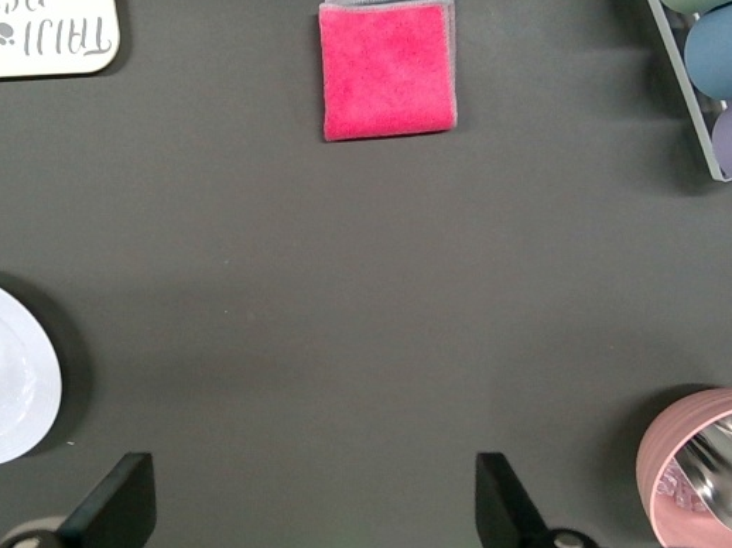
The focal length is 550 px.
In this image, the depth of the pink cup at (666, 448) is roughly 20.4 inches.
Between the pink cup at (666, 448) and point (84, 291), the distance is 23.1 inches.
Point (84, 291) sits 21.4 inches from the camera.
From where the picture was taken, point (527, 223) is about 21.4 inches away.
Seen from the camera, point (348, 369) lies at a depth of 22.6 inches.
